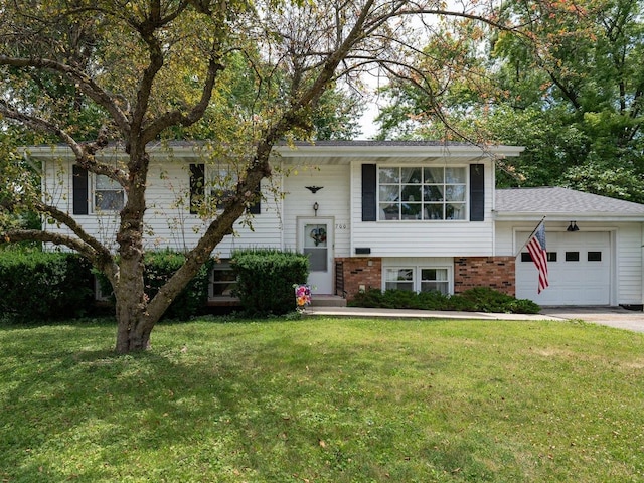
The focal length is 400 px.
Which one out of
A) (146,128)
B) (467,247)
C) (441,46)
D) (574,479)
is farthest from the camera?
(467,247)

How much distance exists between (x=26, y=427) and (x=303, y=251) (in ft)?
25.6

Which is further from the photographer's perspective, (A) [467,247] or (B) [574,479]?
(A) [467,247]

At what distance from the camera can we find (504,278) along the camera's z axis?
1052 centimetres

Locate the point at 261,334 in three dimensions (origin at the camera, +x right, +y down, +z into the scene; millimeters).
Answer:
(-1041, 1592, 6922)

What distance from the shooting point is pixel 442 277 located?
10766 millimetres

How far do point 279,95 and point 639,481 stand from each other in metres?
7.92

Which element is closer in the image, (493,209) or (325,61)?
(325,61)

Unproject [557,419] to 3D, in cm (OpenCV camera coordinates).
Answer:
(212, 159, 363)

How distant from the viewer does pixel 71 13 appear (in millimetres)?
4484

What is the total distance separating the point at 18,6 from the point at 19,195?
101 inches

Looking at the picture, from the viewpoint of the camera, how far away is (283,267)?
8461 mm

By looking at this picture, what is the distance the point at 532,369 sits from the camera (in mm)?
5016

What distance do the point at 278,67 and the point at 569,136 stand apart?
48.1 feet

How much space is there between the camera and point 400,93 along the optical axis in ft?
27.5

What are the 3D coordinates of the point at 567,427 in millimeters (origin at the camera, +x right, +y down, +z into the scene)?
(2105, 1595, 3477)

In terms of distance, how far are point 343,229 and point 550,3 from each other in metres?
6.48

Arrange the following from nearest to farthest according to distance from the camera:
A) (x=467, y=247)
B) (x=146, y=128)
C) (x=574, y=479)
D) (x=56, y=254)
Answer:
(x=574, y=479) → (x=146, y=128) → (x=56, y=254) → (x=467, y=247)

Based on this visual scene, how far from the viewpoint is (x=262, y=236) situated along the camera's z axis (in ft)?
33.7

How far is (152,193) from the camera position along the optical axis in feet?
33.2

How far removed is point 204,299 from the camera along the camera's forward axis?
8.89 metres

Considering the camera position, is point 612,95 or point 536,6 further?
point 612,95

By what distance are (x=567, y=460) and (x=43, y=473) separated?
3.67 meters
